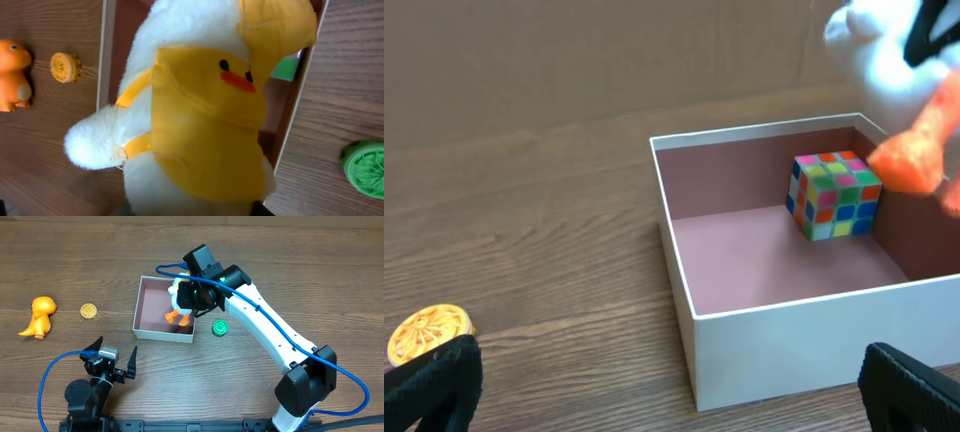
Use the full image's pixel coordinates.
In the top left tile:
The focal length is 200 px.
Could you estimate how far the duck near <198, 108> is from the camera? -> The duck near <198, 108> sits 6.7 centimetres from the camera.
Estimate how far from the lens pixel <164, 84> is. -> The distance between the lens and pixel <164, 84> is 7.1 centimetres.
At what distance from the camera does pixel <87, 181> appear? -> The distance between the lens and pixel <87, 181> is 39.4 centimetres.
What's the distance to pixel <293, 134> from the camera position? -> The range from the camera to pixel <293, 134> is 22.2 centimetres.
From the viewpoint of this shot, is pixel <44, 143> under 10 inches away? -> no
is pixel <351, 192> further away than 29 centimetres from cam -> no
